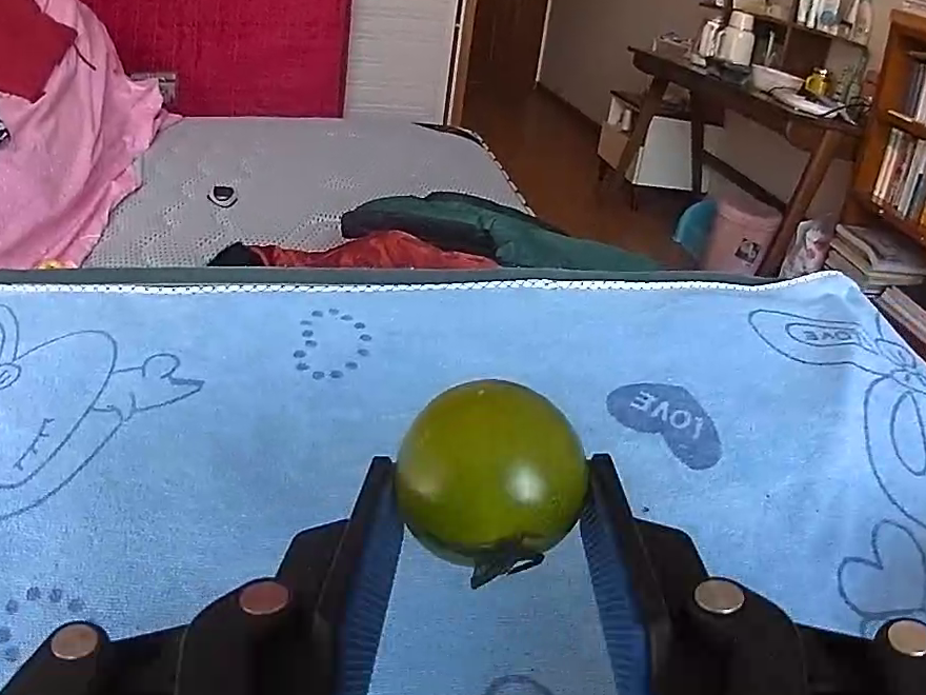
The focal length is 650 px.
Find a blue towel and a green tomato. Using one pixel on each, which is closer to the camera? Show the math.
Blue towel: at (21, 461), depth ≈ 25.3 cm
Green tomato: at (488, 461), depth ≈ 10.4 cm
Comparison: 10.4 < 25.3
Answer: green tomato
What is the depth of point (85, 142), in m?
1.290
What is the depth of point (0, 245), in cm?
85.6
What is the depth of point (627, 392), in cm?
40.0
